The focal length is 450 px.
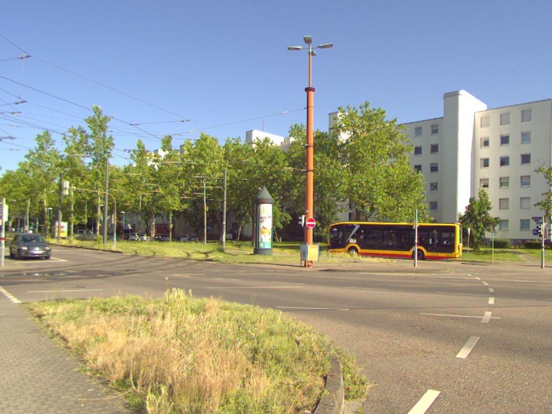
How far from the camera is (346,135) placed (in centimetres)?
4910

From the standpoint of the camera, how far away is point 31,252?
30096 millimetres

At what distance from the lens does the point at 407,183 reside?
47.2 metres

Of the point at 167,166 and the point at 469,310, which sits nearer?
the point at 469,310

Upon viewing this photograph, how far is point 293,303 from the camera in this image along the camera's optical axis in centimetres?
914

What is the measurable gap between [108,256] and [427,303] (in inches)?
938

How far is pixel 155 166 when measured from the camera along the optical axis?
59238 mm

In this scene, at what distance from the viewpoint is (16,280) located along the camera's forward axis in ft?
46.7

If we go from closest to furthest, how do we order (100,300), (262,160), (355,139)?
(100,300) → (355,139) → (262,160)

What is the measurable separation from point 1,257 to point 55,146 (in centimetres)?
4110

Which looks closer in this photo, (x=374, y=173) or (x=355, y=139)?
(x=374, y=173)

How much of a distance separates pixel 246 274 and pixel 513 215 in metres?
52.9

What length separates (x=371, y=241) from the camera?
4081 cm

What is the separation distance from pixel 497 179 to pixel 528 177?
3.88m

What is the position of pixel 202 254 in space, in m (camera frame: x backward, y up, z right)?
(-31.24, -3.20, -5.06)

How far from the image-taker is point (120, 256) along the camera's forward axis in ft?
94.9

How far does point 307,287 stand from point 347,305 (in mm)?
3389

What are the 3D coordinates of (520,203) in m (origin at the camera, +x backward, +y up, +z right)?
(-57.90, 0.44, 32.21)

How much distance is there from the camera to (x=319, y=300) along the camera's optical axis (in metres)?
9.58

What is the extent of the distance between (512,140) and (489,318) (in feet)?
195

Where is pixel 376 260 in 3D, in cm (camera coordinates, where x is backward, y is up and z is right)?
(-2725, -318, 619)

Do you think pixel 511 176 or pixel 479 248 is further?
pixel 511 176

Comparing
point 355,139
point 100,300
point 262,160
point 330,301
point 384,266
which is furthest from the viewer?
point 262,160
